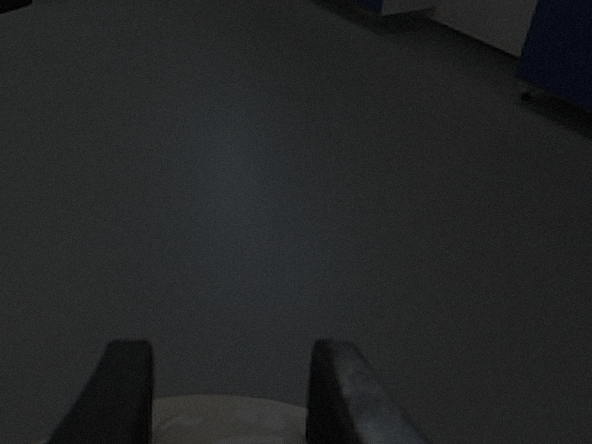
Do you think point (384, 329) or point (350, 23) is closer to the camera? point (384, 329)
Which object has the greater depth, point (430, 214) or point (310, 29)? point (310, 29)
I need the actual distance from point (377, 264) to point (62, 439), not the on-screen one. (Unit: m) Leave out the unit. 1.98
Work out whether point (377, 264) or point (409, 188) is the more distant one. point (409, 188)
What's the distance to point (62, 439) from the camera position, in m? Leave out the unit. 0.09
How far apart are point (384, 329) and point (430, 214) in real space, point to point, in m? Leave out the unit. 0.54
